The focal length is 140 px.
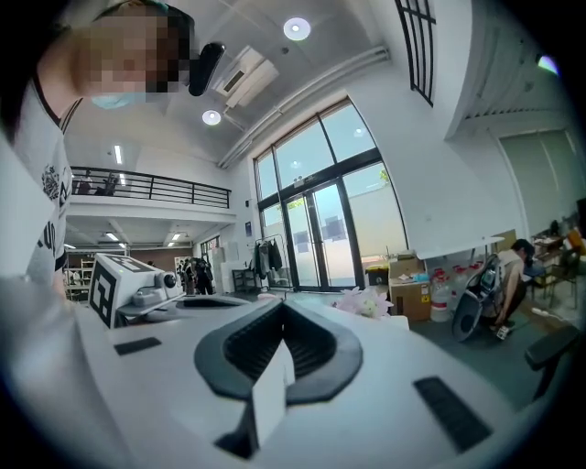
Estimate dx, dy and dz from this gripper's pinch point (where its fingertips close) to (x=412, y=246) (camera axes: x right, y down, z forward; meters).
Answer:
(1.951, 0.145, 1.562)

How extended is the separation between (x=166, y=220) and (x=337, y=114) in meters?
5.012

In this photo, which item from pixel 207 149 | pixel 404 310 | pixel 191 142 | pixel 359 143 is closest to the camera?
pixel 404 310

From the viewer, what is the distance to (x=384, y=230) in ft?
7.015

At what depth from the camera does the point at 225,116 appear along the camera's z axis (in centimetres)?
287.6

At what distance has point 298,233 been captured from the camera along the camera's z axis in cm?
327.3

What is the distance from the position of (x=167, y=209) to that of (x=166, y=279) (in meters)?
4.143

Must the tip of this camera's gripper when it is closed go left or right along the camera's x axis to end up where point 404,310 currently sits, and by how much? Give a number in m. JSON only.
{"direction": "right", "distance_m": 1.386}

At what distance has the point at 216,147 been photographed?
12.824ft

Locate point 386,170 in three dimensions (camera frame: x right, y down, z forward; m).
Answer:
(1.831, -1.133, 2.035)

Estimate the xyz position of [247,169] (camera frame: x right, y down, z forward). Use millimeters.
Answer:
(-1119, -1932, 3897)

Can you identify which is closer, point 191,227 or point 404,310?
point 404,310

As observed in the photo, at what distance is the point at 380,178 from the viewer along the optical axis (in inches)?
84.88

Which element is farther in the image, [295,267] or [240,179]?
[240,179]

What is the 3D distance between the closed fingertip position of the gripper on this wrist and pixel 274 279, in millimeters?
3701

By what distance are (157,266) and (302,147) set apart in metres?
6.296

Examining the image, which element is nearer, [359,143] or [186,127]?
[359,143]

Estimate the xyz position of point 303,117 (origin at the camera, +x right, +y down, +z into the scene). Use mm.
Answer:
(468, -2900, 2850)

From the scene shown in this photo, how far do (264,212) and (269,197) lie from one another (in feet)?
1.574

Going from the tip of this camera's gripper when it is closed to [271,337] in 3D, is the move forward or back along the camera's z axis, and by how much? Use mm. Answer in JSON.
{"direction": "back", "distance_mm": 18}

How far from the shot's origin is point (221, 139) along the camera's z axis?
3736mm

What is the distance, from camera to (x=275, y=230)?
11.967 feet

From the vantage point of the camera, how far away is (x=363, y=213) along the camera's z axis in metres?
2.379

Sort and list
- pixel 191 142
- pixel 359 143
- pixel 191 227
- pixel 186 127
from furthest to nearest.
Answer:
pixel 191 227 → pixel 191 142 → pixel 186 127 → pixel 359 143

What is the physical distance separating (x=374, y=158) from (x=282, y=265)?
2982 millimetres

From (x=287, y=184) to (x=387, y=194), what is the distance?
2253mm

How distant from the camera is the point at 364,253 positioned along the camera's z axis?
92.52 inches
